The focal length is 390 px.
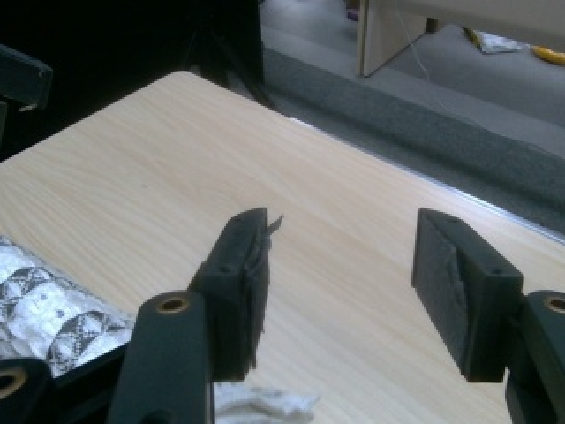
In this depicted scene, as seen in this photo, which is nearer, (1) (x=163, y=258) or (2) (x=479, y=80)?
(1) (x=163, y=258)

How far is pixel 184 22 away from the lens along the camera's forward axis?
4.604 feet

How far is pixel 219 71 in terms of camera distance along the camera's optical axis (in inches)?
61.23

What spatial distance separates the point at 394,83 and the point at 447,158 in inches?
19.65

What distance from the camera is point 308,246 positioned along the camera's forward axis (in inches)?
15.25

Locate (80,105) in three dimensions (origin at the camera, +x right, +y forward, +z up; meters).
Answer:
(-0.600, 1.177, 0.319)

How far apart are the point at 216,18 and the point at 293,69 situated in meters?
0.50

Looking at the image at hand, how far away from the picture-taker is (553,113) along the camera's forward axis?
1.46 metres

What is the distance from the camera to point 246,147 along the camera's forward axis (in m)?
0.49

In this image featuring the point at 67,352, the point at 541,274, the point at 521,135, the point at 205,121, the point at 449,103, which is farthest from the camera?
the point at 449,103

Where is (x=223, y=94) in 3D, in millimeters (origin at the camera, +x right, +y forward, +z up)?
(-87, 579, 175)

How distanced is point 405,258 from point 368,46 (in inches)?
57.02

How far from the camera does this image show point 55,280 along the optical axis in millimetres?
150

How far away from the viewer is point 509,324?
0.07m

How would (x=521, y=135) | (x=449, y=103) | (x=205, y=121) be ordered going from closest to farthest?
1. (x=205, y=121)
2. (x=521, y=135)
3. (x=449, y=103)

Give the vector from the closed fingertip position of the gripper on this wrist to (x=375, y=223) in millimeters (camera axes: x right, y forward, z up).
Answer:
(82, 288, -6)

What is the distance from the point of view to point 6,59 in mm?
202

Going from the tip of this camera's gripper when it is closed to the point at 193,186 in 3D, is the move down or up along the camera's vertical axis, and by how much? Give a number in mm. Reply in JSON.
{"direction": "up", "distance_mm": 36}

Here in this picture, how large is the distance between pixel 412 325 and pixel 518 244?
0.15 meters

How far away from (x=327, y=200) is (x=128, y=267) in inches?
8.53

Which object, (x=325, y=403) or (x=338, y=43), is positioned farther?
(x=338, y=43)

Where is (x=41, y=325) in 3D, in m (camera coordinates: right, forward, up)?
(-0.082, 0.135, -0.039)

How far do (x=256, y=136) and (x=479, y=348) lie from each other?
459 mm

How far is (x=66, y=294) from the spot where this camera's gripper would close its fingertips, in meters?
0.10

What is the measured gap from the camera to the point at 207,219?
42.0cm

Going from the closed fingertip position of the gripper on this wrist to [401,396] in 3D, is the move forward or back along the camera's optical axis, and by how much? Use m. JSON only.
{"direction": "forward", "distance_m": 0.176}

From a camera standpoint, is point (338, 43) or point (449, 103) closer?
point (449, 103)
